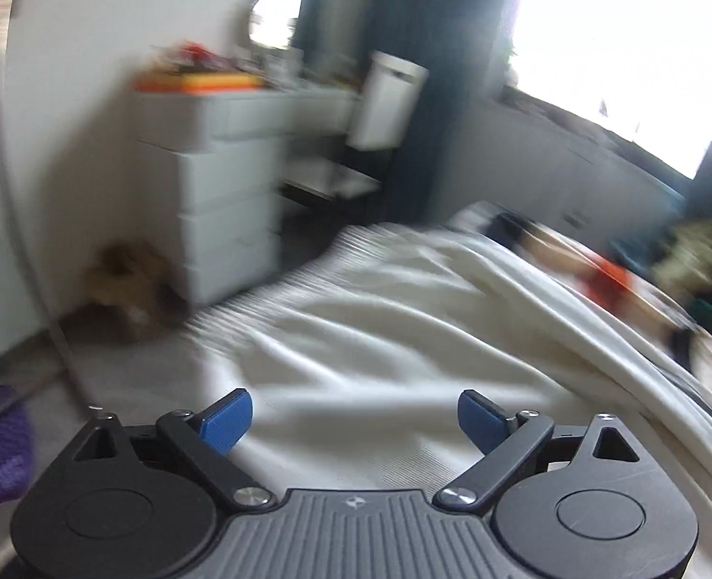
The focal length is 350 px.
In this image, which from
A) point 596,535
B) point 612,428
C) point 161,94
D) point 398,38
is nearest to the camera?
point 596,535

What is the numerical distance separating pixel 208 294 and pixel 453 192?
133.2cm

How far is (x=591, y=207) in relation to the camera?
1403 millimetres

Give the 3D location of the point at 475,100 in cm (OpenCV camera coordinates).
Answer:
(60.2, -97.3, 155.4)

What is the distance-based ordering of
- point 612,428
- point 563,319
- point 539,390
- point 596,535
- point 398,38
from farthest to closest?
point 398,38 → point 563,319 → point 539,390 → point 612,428 → point 596,535

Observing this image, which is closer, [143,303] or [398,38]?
[143,303]

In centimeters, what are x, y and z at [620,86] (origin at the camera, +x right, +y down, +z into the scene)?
(132.0, -105.4, 118.4)

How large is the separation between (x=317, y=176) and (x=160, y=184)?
594 mm

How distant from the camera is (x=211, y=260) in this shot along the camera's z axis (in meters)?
1.132

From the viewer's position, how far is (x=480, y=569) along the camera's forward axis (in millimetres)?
39

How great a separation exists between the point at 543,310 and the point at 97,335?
1353 millimetres

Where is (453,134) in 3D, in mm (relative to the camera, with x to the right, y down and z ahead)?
(509, -821, 1688)

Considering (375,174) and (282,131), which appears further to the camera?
(375,174)

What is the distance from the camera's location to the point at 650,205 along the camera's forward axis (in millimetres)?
1204

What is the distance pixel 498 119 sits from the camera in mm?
1528

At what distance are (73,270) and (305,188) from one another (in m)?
0.978

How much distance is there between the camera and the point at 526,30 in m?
1.317

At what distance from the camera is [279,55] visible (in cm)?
118.3

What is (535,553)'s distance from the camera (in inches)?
1.57

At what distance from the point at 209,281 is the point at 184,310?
173 mm

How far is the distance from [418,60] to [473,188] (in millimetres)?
744

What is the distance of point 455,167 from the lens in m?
1.752

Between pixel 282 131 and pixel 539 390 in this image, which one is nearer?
pixel 539 390
